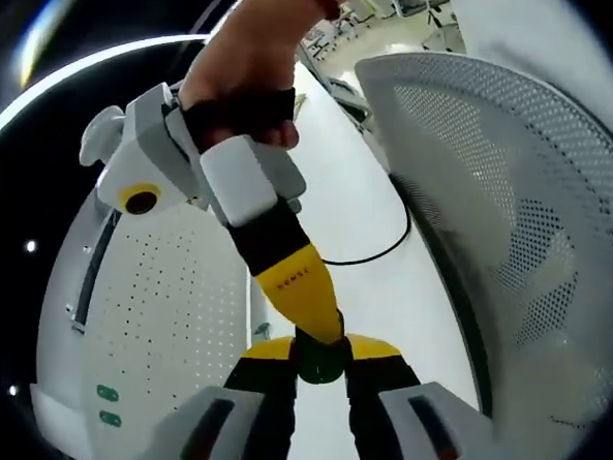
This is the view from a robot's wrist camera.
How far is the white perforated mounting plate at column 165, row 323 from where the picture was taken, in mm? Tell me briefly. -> Depth: 342 millimeters.
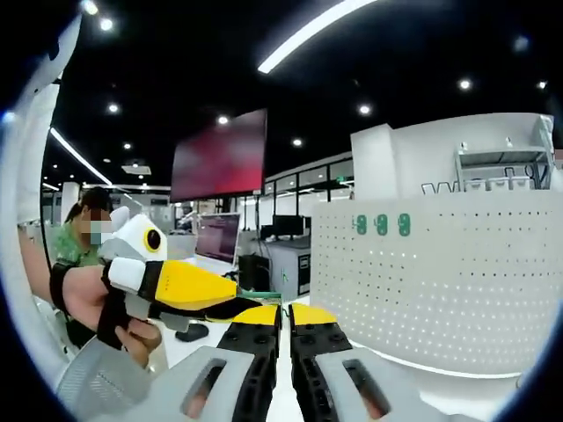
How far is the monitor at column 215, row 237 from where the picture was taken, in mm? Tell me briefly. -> Depth: 843 millimeters.
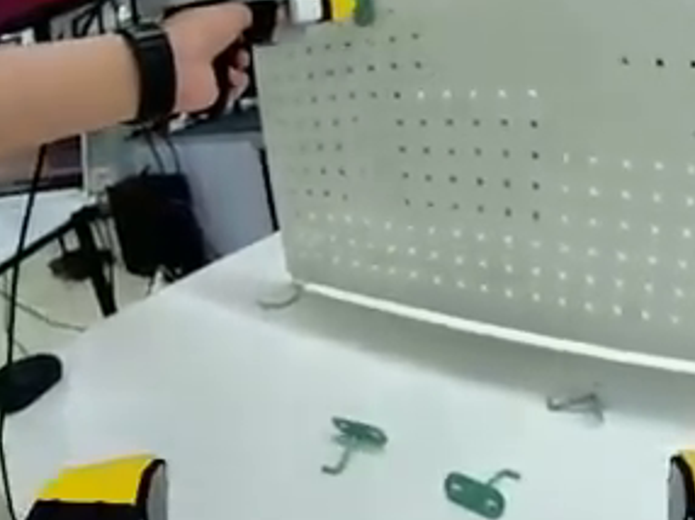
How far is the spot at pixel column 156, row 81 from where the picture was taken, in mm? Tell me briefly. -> Depth: 263 millimeters.
